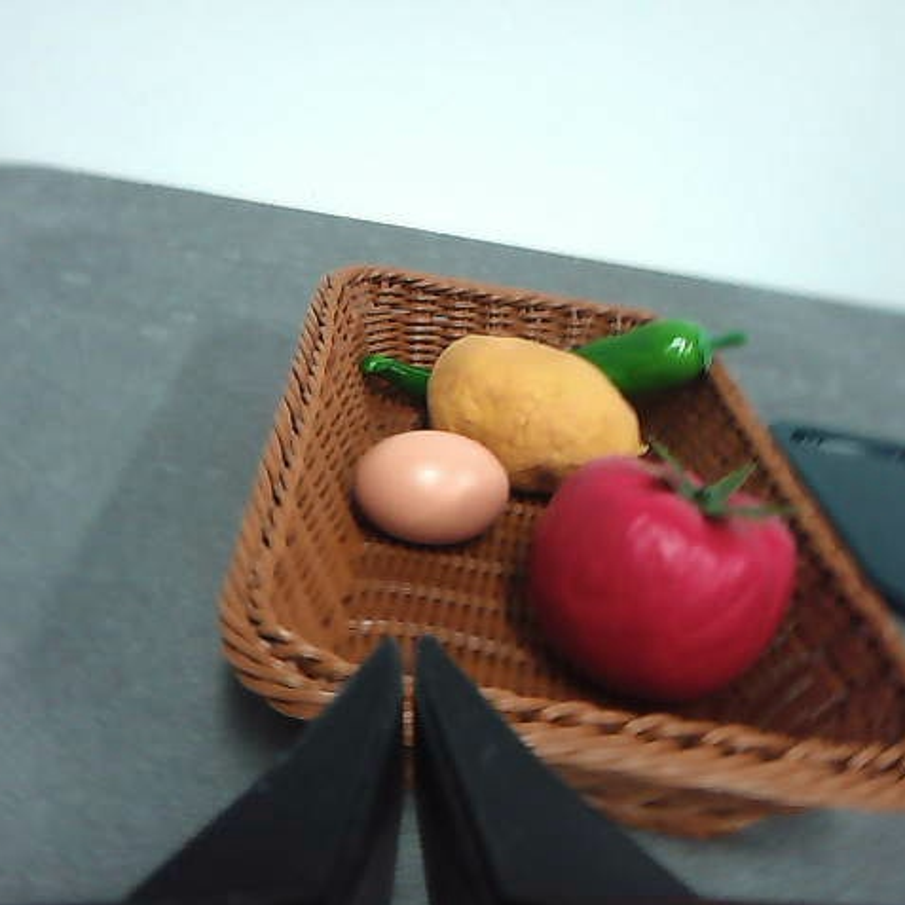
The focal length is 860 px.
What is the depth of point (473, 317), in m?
0.446
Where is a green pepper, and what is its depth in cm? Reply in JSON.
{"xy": [651, 353], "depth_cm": 39.8}
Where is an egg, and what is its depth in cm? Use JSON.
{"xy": [429, 486], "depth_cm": 31.2}
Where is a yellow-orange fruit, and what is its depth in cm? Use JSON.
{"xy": [532, 408], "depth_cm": 34.5}
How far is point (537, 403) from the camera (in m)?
0.345
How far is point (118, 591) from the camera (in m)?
0.298
